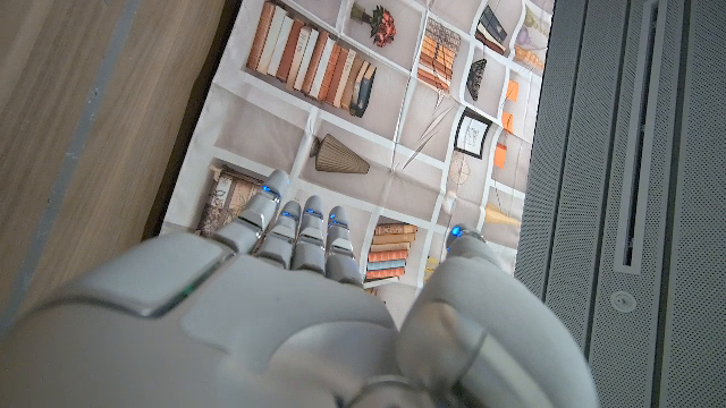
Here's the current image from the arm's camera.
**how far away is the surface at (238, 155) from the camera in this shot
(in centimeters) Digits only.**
48.4

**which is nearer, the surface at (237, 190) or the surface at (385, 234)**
surface at (237, 190)

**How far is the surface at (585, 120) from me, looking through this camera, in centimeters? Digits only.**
128.9

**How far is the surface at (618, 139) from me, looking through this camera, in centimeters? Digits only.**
114.1

